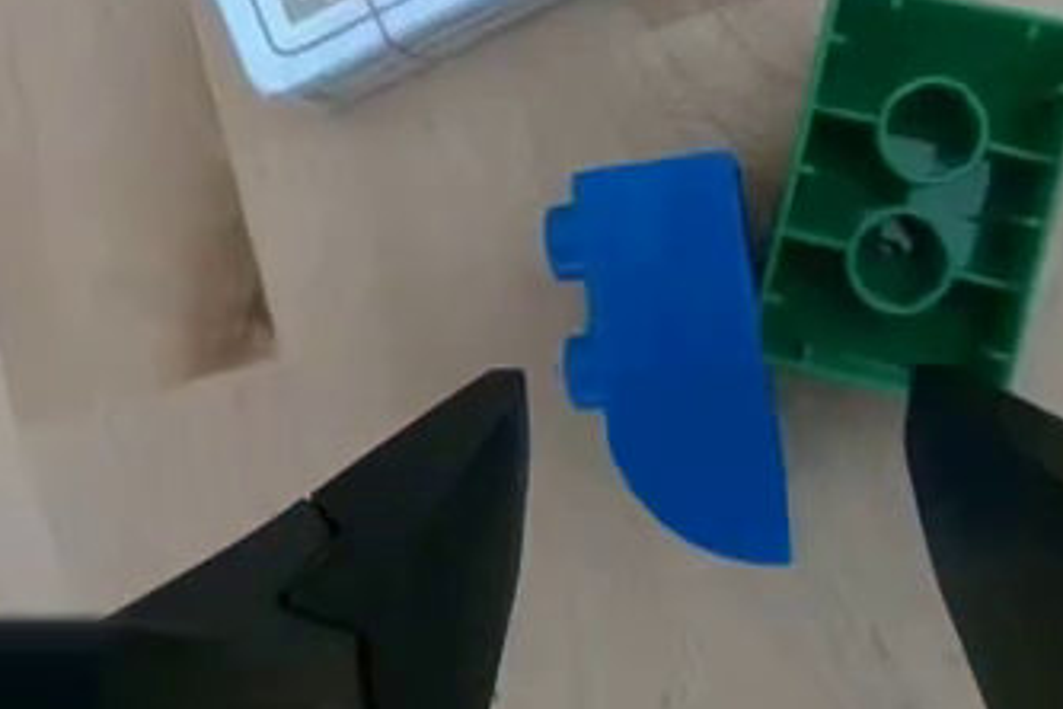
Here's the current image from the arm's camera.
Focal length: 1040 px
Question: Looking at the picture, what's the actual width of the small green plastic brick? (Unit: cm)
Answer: 3.0

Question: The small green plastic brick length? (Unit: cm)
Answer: 4.7

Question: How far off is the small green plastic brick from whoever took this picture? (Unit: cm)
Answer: 12.5

